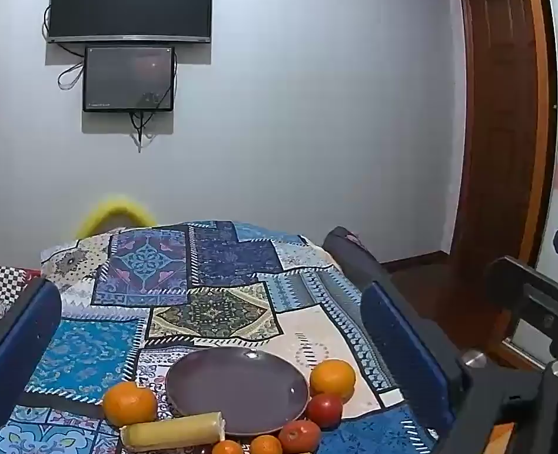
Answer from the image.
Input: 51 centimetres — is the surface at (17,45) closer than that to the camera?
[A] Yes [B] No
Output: [B]
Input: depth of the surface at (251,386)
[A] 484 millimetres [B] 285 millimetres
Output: [A]
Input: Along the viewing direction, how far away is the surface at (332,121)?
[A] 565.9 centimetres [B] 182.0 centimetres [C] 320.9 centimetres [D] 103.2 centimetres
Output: [B]
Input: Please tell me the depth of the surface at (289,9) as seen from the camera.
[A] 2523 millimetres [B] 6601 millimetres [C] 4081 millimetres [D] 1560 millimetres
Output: [D]
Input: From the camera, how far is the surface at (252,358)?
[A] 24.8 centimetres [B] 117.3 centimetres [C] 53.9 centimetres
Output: [C]
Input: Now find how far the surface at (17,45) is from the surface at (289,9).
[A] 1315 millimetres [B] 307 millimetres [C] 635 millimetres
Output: [A]
